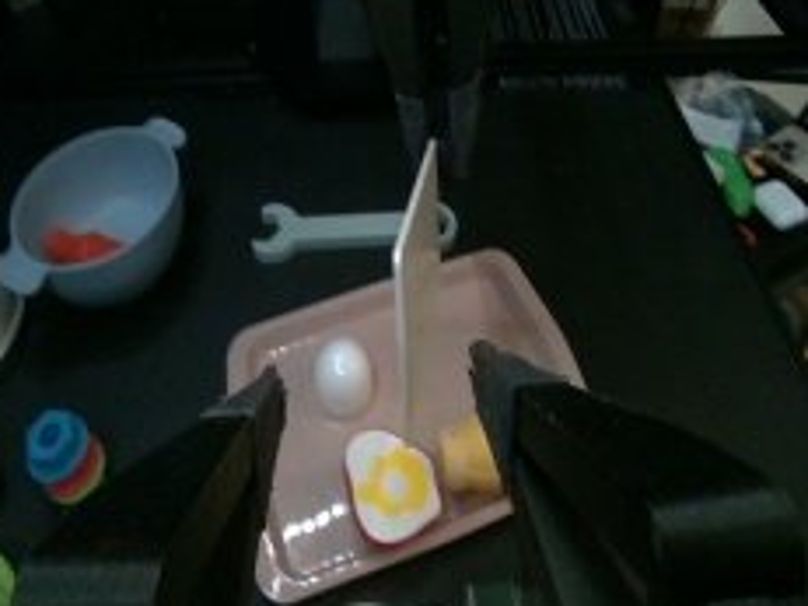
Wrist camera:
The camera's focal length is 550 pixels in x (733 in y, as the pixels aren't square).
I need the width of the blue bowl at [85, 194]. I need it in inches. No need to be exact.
In reality, the blue bowl at [85, 194] is 5 in wide.
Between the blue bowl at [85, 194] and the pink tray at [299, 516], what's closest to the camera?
Out of the blue bowl at [85, 194] and the pink tray at [299, 516], closest to the camera is the pink tray.
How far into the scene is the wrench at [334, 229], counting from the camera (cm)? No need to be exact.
From the lens, the wrench at [334, 229] is about 45 cm away.
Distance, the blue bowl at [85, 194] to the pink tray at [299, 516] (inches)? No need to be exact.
Measured point to point, the blue bowl at [85, 194] and the pink tray at [299, 516] are 11 in apart.
